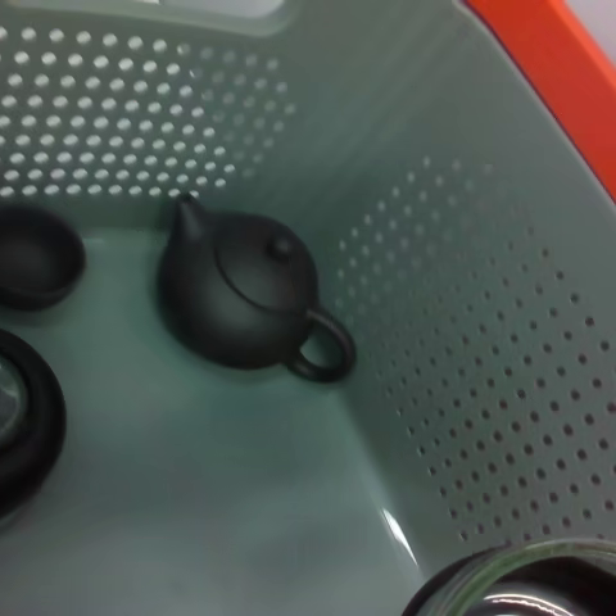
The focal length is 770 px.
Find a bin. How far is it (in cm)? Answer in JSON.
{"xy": [117, 116], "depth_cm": 32.0}
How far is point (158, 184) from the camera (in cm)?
36.7
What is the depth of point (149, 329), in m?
0.369
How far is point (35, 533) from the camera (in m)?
0.296
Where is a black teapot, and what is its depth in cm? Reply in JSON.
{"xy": [244, 289], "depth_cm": 34.6}
